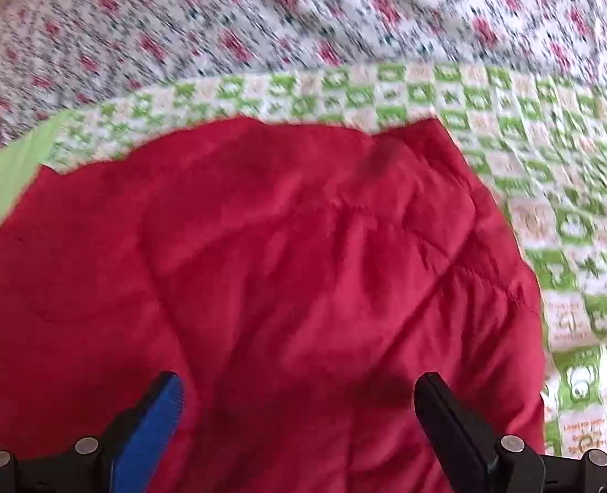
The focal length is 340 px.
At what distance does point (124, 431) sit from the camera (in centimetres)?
6.9

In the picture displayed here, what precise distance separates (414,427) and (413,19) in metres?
0.50

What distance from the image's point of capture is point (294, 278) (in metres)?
0.14

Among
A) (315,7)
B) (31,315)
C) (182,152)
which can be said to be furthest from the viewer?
(315,7)

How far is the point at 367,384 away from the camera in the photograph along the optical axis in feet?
0.37

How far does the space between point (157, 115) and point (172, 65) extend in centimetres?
9.3

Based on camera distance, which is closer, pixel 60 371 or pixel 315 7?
pixel 60 371

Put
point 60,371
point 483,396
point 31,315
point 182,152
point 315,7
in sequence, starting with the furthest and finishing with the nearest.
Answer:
point 315,7 > point 182,152 > point 31,315 > point 60,371 > point 483,396

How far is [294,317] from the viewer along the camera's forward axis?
0.410 feet

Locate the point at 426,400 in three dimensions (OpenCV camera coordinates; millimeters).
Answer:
(38, 47, 92)

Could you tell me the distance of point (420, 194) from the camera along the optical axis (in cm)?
16.8

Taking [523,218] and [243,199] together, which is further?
[523,218]

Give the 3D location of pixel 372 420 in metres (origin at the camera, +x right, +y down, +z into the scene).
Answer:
(0.024, 0.060, 0.104)

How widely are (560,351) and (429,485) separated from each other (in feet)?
0.47

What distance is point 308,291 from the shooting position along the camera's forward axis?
13.1 centimetres

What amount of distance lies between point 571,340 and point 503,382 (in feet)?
0.41

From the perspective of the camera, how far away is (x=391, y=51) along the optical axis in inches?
16.96

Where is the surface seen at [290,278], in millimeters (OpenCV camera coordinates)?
(-5, 13, 136)

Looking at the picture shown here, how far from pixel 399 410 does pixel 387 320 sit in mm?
35

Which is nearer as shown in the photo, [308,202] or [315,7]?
[308,202]

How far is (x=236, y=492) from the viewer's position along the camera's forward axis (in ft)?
0.30

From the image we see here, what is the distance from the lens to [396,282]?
13.5 centimetres

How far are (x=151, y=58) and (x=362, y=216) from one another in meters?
0.52
